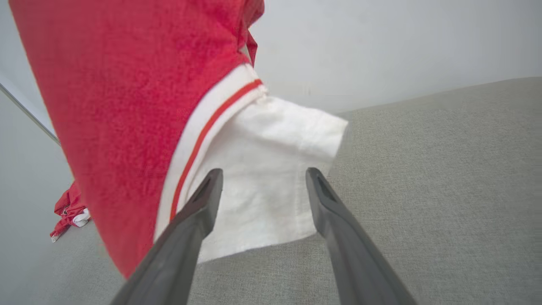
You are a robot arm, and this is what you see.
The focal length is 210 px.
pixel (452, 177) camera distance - 21 centimetres
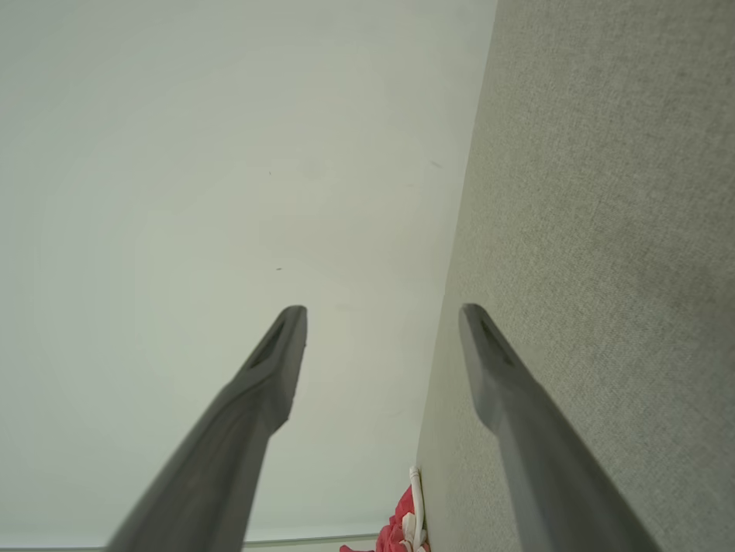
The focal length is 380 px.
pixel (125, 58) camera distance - 47 centimetres
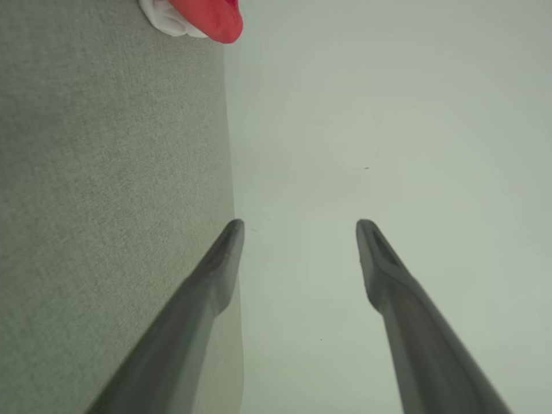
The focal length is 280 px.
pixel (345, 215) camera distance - 62 centimetres
